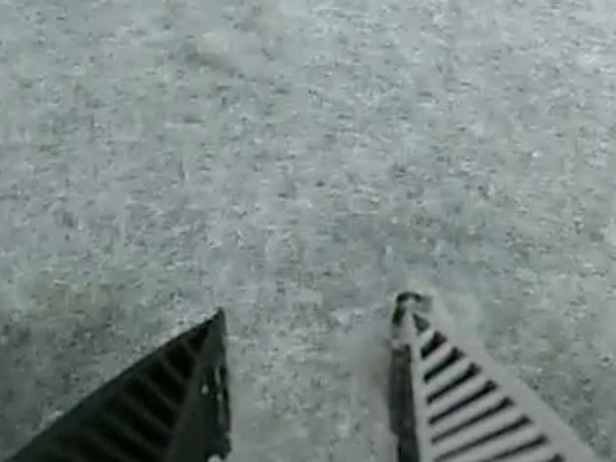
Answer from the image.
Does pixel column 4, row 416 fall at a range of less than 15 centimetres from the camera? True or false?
false
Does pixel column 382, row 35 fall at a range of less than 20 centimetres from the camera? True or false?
false
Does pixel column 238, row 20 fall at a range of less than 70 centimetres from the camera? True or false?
true
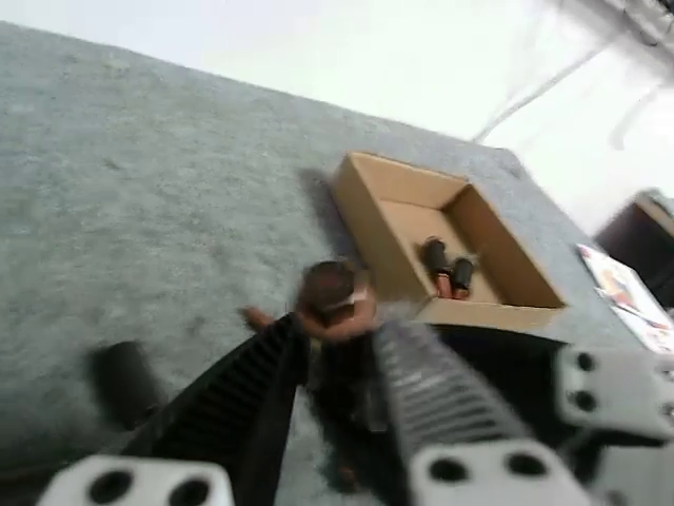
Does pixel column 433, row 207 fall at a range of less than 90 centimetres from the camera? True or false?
true
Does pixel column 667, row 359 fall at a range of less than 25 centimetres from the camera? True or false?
true
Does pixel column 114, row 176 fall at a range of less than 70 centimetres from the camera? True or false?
true
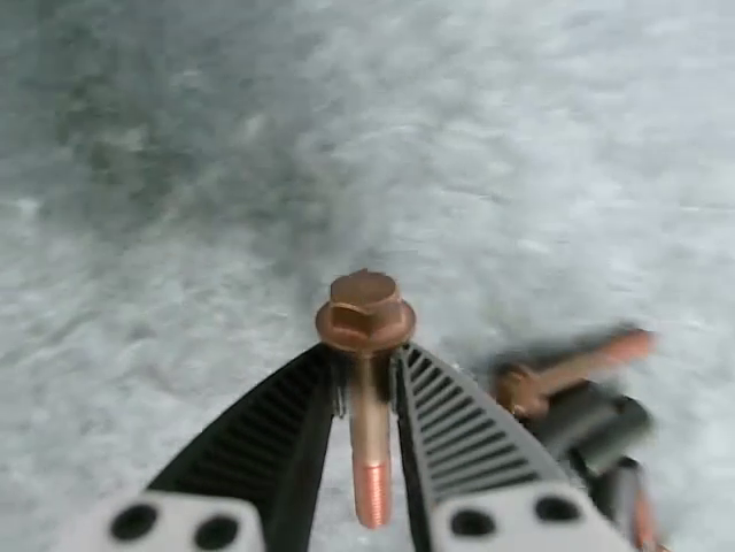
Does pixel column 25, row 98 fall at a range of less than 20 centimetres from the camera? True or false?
true
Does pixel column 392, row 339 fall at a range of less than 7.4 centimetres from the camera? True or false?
false
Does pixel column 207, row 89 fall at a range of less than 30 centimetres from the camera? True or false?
true
